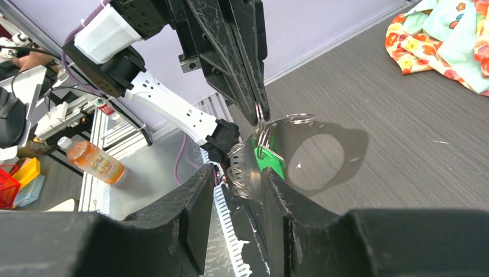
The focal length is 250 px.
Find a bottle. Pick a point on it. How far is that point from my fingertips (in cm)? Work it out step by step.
Where the fingertips would meet: at (236, 171), depth: about 14.9 cm
Bottle: at (85, 155), depth: about 71.5 cm
Ahead = object depth - fingertip depth = 71.5 - 14.9 = 56.6 cm
Right of the fingertips: about -44.7 cm
Down from the fingertips: about 2.2 cm
Distance = sqrt(ahead^2 + right^2 + down^2) = sqrt(56.6^2 + (-44.7)^2 + 2.2^2) = 72.2 cm
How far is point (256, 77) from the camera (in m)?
0.163
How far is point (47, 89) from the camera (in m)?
0.549
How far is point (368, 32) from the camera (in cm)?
76.5
